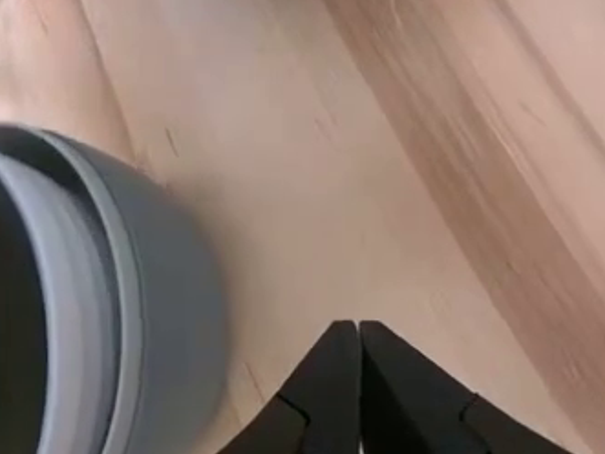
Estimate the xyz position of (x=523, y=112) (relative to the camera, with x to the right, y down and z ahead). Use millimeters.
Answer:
(70, -36, 189)

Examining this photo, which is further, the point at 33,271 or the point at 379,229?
the point at 379,229

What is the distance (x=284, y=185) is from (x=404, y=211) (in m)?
0.053

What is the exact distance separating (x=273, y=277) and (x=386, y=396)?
157mm

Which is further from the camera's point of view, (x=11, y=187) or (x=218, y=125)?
(x=218, y=125)

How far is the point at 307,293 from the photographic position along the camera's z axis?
22.6 centimetres

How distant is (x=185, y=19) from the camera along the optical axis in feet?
0.917

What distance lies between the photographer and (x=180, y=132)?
274 millimetres

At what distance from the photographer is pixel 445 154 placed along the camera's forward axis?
0.661 feet

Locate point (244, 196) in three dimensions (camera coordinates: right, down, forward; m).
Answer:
(-0.024, -0.012, 0.248)

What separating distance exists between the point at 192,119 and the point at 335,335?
0.632 ft

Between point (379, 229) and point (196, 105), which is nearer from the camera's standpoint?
point (379, 229)

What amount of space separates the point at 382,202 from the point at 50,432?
5.07 inches

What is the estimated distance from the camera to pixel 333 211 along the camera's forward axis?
0.733 feet

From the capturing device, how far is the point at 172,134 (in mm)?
276

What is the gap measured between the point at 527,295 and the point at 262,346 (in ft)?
0.341

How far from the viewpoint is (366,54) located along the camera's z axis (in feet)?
0.731

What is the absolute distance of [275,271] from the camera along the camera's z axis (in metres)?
0.235

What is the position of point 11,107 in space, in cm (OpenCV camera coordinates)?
(-17.2, -7.1, 35.4)

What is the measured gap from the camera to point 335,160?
0.225 meters

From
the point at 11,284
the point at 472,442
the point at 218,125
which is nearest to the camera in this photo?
the point at 472,442

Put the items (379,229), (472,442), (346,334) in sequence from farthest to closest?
(379,229) → (346,334) → (472,442)
